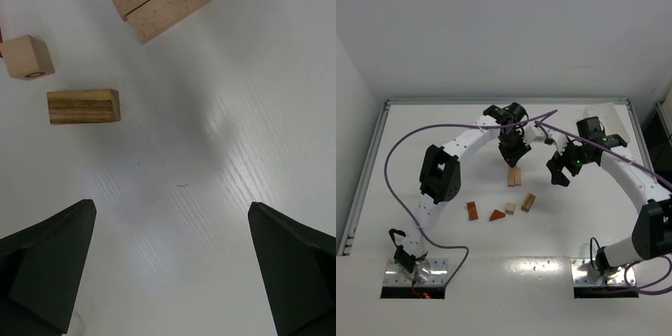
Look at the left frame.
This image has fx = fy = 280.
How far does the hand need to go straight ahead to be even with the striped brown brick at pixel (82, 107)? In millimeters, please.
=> 125 mm.
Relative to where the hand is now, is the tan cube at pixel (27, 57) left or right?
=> Left.
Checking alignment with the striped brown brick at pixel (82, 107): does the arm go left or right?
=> Left.
